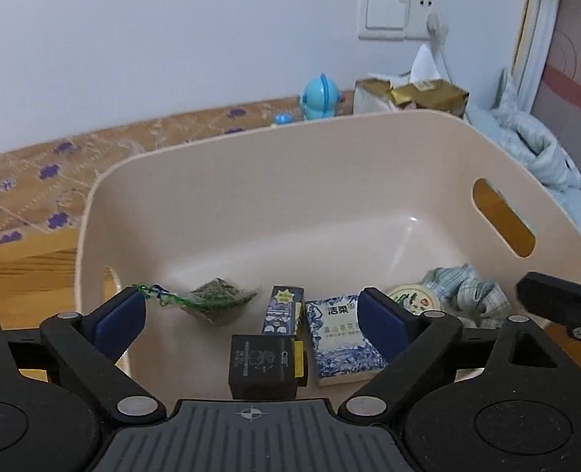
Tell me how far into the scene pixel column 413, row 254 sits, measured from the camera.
About 34.9 centimeters.
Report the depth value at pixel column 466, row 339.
The depth is 9.2 centimeters.
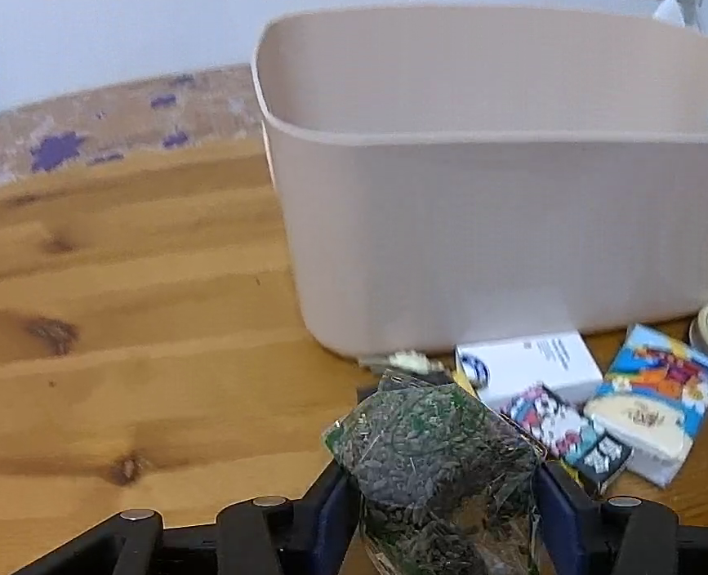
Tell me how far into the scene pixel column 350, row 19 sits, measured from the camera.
About 35.4 centimeters.
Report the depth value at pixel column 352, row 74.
The depth is 37.6 centimeters.
